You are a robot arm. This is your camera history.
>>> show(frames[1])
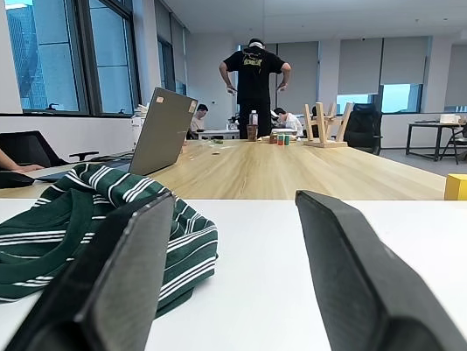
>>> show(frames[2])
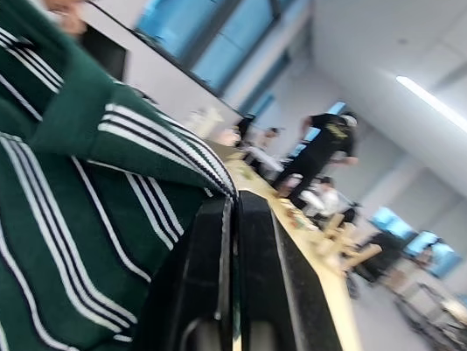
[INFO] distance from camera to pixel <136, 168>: 0.094 m.
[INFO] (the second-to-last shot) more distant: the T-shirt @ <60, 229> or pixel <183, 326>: The T-shirt @ <60, 229>.
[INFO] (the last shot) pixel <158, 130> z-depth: 0.091 m.
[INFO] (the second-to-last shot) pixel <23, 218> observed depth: 0.257 m.
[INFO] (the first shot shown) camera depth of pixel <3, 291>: 0.207 m.
